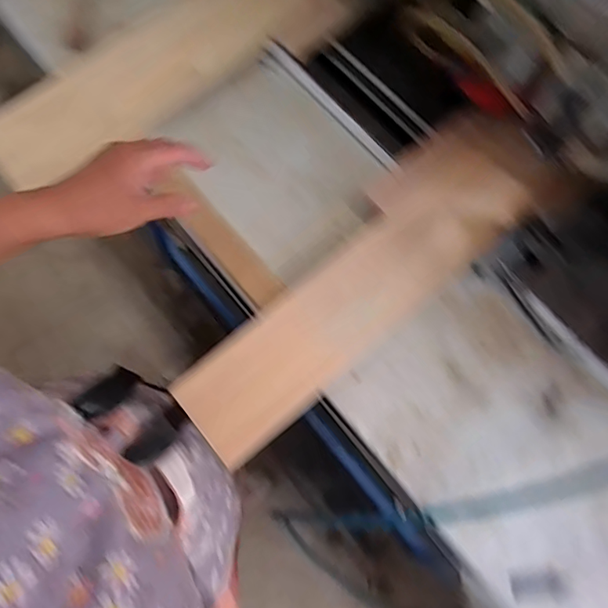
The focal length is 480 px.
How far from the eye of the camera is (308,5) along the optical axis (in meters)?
0.632

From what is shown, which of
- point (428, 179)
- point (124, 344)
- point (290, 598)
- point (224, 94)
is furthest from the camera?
point (124, 344)

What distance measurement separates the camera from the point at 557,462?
0.474 metres

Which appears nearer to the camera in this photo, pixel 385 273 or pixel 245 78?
pixel 385 273

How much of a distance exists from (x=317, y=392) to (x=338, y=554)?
865mm

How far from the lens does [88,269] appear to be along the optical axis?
1489 millimetres

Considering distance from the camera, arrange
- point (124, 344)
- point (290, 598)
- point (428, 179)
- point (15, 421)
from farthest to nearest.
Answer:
point (124, 344), point (290, 598), point (428, 179), point (15, 421)

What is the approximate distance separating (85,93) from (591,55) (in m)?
0.562

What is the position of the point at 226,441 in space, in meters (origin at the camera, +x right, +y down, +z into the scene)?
(-0.081, 0.143, 0.497)

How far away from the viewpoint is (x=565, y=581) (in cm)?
47.9

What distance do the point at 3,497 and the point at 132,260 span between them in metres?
1.380

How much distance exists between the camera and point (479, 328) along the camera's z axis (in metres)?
0.526

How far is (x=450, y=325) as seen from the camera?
20.76 inches

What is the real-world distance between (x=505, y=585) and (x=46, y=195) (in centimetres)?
56.2

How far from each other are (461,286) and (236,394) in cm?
27.5

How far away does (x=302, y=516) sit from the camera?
1.227 meters

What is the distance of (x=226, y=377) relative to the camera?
0.504 meters

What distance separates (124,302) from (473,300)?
4.065ft

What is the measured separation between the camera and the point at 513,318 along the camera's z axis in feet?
1.739

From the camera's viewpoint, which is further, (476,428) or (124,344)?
(124,344)

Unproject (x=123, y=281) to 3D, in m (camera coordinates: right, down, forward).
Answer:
(-0.569, -0.070, 1.503)

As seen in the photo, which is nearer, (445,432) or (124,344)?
(445,432)

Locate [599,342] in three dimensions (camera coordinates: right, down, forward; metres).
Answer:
(0.334, 0.043, 0.539)
